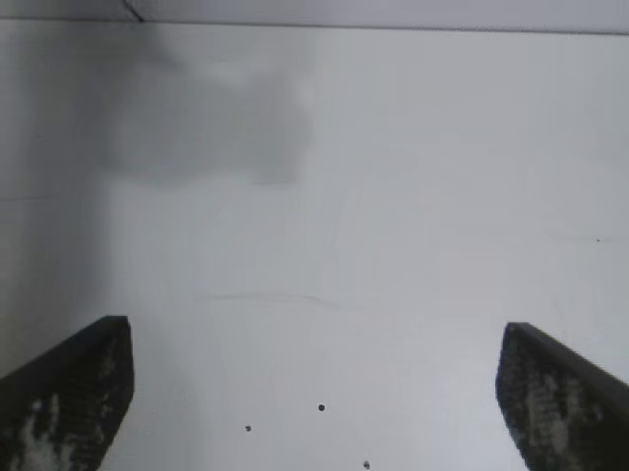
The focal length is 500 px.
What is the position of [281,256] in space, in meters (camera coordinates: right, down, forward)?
(-0.023, 0.020, 0.319)

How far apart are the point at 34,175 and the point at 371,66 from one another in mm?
225

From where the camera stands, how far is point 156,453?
0.32 metres

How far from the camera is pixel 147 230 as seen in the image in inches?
12.67

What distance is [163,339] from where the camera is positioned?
1.049 ft

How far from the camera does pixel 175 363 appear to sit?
0.32m

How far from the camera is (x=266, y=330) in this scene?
1.042 ft

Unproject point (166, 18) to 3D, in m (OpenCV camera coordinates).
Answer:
(-0.095, -0.130, 0.320)

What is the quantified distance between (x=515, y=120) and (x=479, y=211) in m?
0.06

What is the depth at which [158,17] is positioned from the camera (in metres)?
0.32

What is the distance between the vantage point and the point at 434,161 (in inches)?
12.47

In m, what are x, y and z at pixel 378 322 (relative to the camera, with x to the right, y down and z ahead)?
(0.038, 0.061, 0.315)

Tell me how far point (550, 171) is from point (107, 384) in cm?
28.8

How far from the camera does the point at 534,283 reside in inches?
12.32

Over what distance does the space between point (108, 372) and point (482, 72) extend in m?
0.28

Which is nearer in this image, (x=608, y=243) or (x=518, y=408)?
(x=518, y=408)

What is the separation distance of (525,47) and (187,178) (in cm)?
22.7

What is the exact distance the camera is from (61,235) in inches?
12.74

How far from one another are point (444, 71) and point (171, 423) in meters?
0.28

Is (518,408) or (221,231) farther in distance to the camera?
(221,231)
